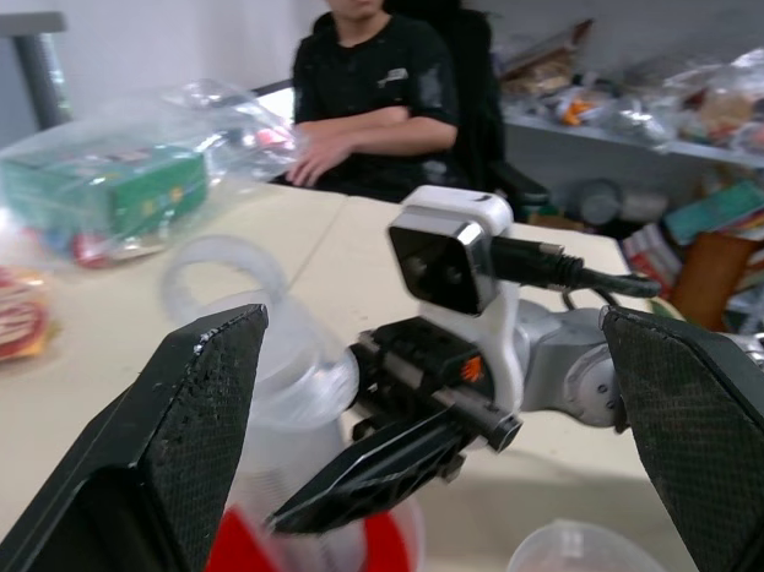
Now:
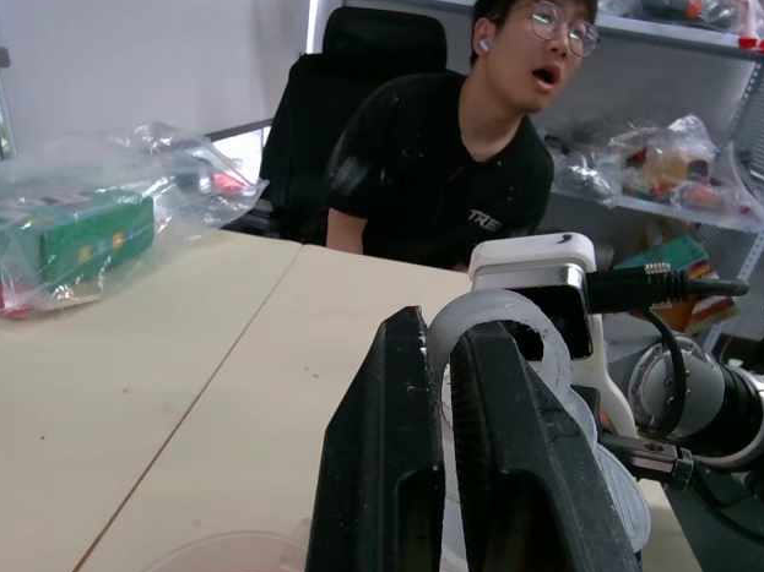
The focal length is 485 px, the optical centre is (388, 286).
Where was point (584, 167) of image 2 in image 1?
[636, 111]
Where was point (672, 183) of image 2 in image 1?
[734, 125]
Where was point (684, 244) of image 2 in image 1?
[744, 191]
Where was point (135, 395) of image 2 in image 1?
hidden
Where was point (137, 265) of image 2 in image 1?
[195, 218]
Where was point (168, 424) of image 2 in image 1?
hidden
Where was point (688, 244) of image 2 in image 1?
[748, 191]
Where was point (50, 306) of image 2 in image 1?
[122, 256]
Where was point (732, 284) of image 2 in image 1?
moved
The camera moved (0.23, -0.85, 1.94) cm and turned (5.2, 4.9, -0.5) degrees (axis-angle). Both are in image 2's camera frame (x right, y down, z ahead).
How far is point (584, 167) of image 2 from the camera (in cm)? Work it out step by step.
Match in image 1: (636, 111)
Lens distortion: small
Without the rotation = (636, 111) rotated by (-5.2, -4.9, 0.5) degrees = (581, 167)
Disparity in x = 581 - 584 = -3 px, too small to triangulate
Estimated depth: about 144.0 cm
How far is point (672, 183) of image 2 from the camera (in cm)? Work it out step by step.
Match in image 1: (734, 125)
Lens distortion: small
Without the rotation = (734, 125) rotated by (-5.2, -4.9, 0.5) degrees = (669, 182)
Disparity in x = 669 - 672 = -3 px, too small to triangulate
Estimated depth: about 142.6 cm
